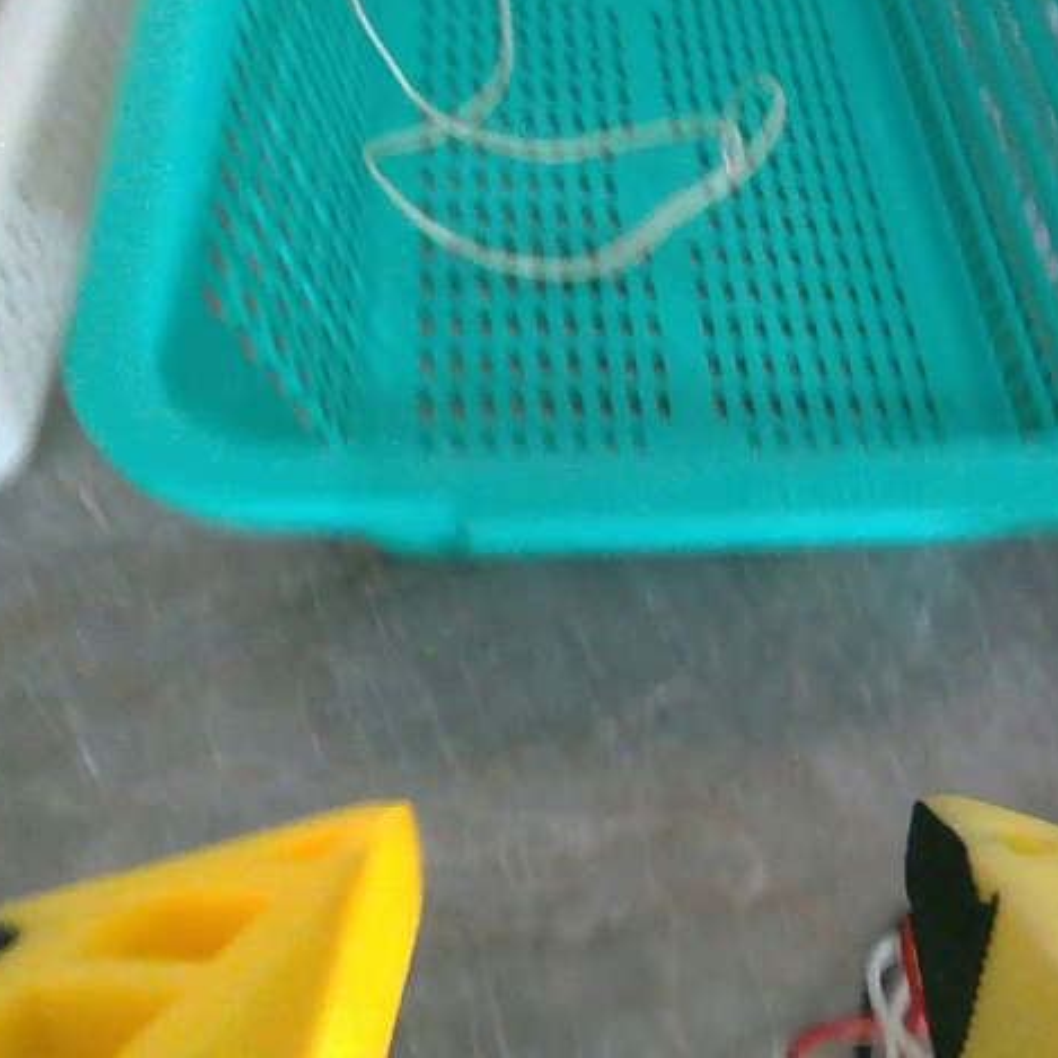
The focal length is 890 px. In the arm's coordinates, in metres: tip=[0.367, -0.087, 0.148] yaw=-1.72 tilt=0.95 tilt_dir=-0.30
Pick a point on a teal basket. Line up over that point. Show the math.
Teal basket: at (677, 517)
Where the gripper would land: (549, 922)
Offset right in the image ≈ 0.010 m
Offset up in the image ≈ 0.055 m
Image right, in the arm's axes = (cos(yaw), sin(yaw)) = (cos(-1.72), sin(-1.72)) = (-0.149, -0.989)
Image up, in the arm's axes = (-sin(yaw), cos(yaw)) = (0.989, -0.149)
Move = offset right × image right + offset up × image up = 0.010 × (-0.149, -0.989) + 0.055 × (0.989, -0.149) = (0.053, -0.018) m
Goal = tip + move = (0.367, -0.087) + (0.053, -0.018) = (0.420, -0.105) m
Distance to move = √(0.053² + (-0.018)²) = 0.056 m
Lined up to begin with (within 0.02 m)? 0.056 ≥ 0.02, so no
